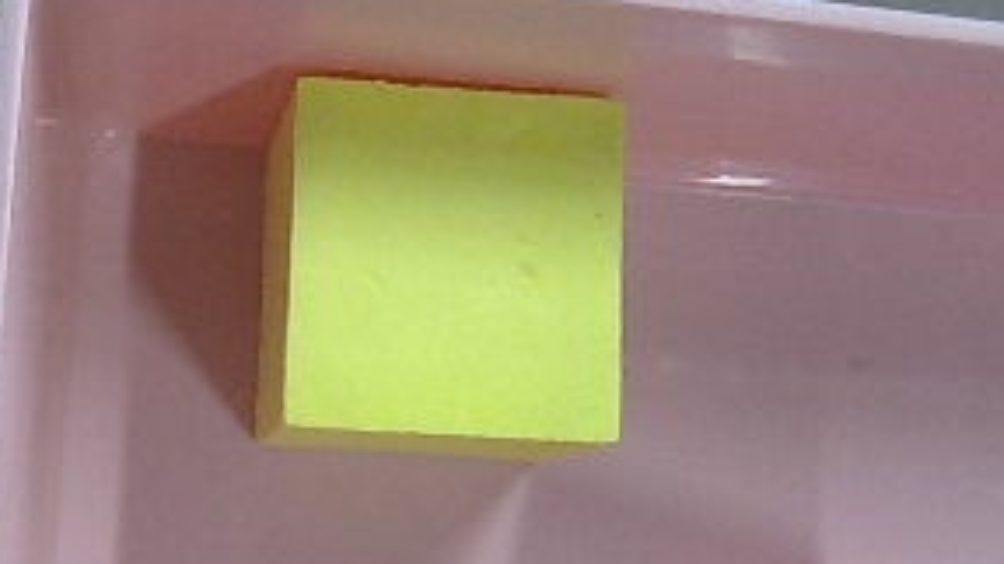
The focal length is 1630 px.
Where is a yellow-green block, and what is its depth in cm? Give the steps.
Pixel: (439, 215)
Endpoints: (436, 450), (452, 90)
Span in pixels = √((452 - 436)² + (450 - 90)²) = 360 px
Actual span ≈ 6.6 cm
Depth = focal length × actual span / span in pixels = 1630 × 6.6 / 360 = 29.9 cm
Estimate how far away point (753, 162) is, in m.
0.347
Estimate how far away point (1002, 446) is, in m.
0.366
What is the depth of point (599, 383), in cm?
29.6
